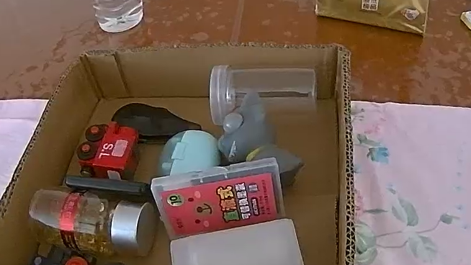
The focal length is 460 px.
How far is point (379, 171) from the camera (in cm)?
39.2
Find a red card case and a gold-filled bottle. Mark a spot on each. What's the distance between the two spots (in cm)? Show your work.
Red card case: at (219, 200), depth ≈ 31.5 cm
Gold-filled bottle: at (90, 222), depth ≈ 29.8 cm
Difference in the image plane ≈ 9.0 cm
Depth difference = 31.5 − 29.8 = 1.7 cm
Straight-line distance = √(difference in the image plane² + depth difference²) = √(9.0² + 1.7²) = 9.2 cm
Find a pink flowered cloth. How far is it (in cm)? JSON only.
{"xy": [454, 185], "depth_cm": 38.0}
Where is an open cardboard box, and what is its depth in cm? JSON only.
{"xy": [342, 172], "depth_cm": 32.0}
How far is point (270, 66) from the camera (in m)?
0.397
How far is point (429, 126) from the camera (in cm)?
42.2
